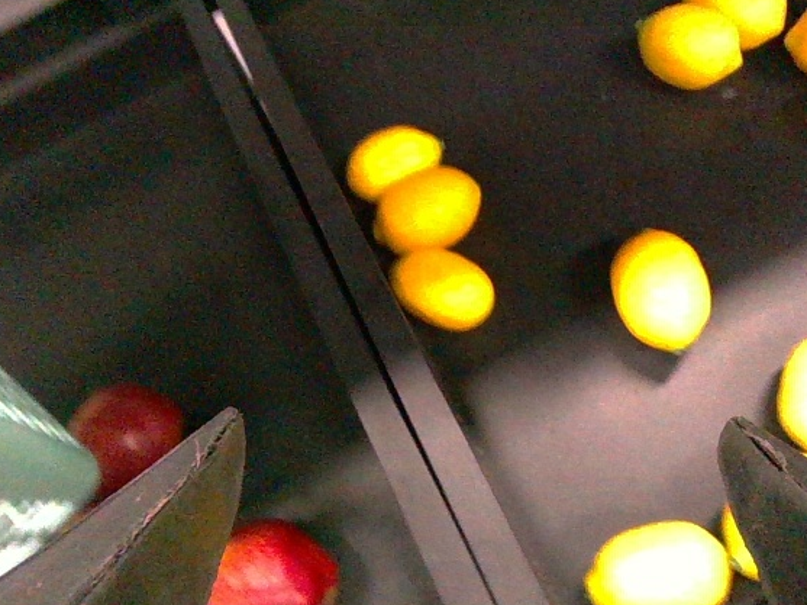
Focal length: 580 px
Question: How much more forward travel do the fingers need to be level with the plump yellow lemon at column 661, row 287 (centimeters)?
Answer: 26.7cm

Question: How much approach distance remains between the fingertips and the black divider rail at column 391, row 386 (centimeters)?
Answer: 23.7cm

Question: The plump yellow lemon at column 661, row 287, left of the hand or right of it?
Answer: right

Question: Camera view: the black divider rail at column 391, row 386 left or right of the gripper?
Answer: left

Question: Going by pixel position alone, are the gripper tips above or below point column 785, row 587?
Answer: above

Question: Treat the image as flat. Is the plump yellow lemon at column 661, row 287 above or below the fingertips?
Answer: above

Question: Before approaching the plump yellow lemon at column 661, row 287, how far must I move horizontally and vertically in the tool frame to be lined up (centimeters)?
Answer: right 14.5cm / down 11.5cm

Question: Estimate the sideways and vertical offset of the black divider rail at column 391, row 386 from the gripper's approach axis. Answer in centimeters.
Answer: left 3.7cm / down 17.6cm

